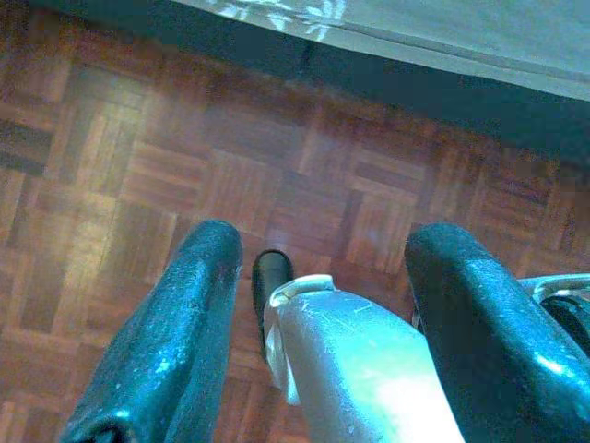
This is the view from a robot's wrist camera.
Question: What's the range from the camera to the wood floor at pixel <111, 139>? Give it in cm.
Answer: 62.2

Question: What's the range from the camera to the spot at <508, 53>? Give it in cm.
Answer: 37.7

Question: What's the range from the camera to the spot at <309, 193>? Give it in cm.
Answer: 66.0

